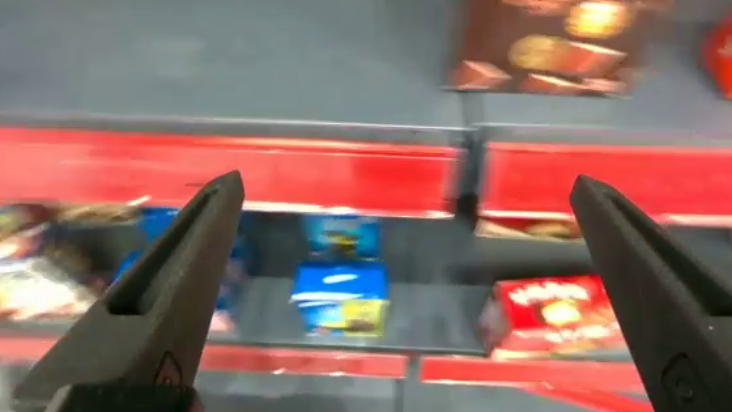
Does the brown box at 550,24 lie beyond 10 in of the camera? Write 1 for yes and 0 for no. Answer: 0
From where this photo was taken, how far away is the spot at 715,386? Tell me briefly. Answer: In this image, the depth of the spot at 715,386 is roughly 6.9 cm.
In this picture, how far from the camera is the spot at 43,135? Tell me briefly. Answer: Measured from the camera, the spot at 43,135 is 22.0 cm away.
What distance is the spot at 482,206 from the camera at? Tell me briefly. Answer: The depth of the spot at 482,206 is 22.6 cm.
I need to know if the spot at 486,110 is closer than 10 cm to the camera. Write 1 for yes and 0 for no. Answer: 0
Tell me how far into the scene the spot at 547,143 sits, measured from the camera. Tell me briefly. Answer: The spot at 547,143 lies at roughly 20.7 cm from the camera.
